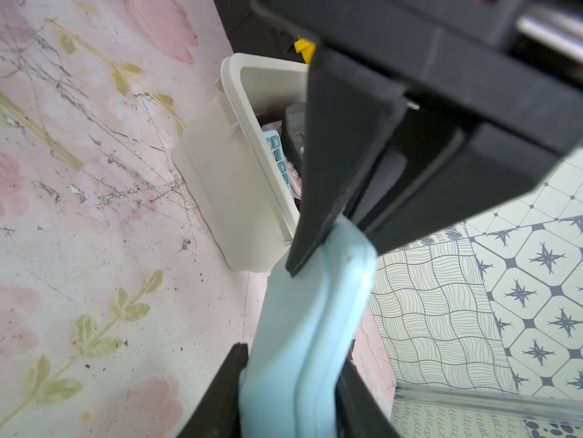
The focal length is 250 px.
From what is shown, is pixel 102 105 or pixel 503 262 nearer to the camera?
pixel 102 105

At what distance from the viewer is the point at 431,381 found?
71.1cm

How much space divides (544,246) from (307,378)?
0.675 metres

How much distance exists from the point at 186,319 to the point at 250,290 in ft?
0.334

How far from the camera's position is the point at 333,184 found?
6.3 centimetres

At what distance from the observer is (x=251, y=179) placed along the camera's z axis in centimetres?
23.0

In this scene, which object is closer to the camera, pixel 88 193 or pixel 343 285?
pixel 343 285

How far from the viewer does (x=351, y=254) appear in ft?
0.222

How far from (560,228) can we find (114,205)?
741mm

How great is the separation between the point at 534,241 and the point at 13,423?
77.0 centimetres

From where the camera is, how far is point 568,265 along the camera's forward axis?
0.503m

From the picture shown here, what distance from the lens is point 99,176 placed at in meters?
0.228

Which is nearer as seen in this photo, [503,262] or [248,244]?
[248,244]

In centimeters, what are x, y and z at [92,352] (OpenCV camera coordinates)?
(-16.3, 10.2, 19.5)

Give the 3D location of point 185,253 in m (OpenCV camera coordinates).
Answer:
(-0.124, 0.038, 0.281)

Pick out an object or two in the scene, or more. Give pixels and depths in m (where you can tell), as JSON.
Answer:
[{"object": "storage box", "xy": [235, 178], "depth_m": 0.242}, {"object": "calculator", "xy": [310, 303]}]

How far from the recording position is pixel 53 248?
0.622 feet

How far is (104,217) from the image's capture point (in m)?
0.223
